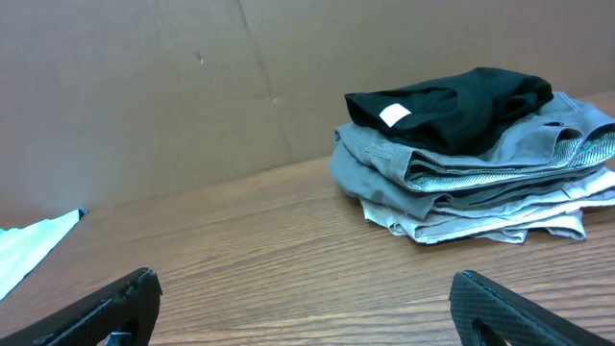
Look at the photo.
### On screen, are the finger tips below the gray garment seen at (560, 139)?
Yes.

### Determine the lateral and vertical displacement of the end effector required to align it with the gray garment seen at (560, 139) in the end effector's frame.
Move 24.3 centimetres right and 2.4 centimetres down.

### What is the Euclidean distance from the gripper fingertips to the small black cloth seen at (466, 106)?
My estimate: 32.7 centimetres.

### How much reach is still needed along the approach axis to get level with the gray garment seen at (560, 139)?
21.1 centimetres more.

